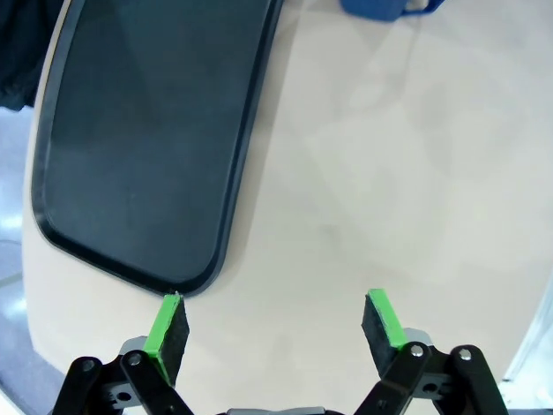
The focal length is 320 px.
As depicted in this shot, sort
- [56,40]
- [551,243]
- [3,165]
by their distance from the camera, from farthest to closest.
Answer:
[3,165] > [56,40] > [551,243]

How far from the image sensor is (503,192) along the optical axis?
0.21 m

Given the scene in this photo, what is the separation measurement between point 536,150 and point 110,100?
0.39 m

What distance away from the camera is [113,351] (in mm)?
319

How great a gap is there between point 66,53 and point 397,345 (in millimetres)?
410

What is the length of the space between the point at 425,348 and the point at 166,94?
10.60 inches

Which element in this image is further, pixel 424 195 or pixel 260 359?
pixel 260 359

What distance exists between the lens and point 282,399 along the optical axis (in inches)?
10.85

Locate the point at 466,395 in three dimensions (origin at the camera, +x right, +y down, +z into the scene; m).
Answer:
(0.058, 0.057, 0.074)

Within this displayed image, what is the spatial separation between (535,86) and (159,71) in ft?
1.10

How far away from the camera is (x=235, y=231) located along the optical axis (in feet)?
0.87

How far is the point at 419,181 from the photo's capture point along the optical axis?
229 millimetres

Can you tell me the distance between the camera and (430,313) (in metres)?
0.24

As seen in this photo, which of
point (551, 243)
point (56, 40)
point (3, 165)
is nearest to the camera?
point (551, 243)

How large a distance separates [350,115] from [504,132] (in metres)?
0.13

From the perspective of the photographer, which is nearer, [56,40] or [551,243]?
[551,243]

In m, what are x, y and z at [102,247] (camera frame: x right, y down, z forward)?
(-0.180, 0.041, 0.297)

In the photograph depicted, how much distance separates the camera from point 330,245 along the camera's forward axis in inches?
9.82

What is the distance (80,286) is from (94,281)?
0.03m

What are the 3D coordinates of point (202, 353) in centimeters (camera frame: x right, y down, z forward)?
(-7.4, 14.5, 28.9)

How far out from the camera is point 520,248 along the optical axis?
0.21 metres

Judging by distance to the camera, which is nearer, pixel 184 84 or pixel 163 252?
pixel 184 84

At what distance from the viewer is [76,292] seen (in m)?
0.32
